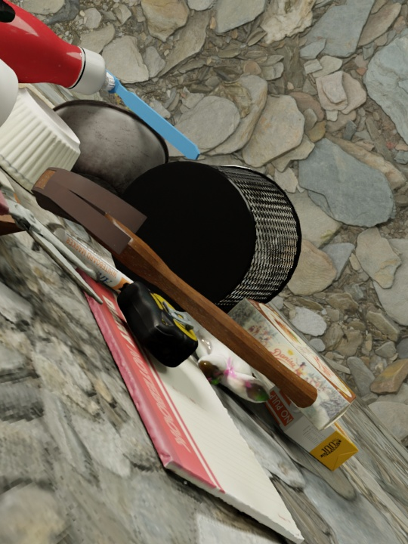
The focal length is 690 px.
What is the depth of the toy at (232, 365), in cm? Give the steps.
Opposite edges: (198, 341), (268, 398)
True size ≈ 8.9 cm
Size in pixels = √((268 - 198)² + (398 - 341)²) = 90 px
Distance = focal length · true size / size in pixels = 690 · 8.9 / 90 = 68.2 cm
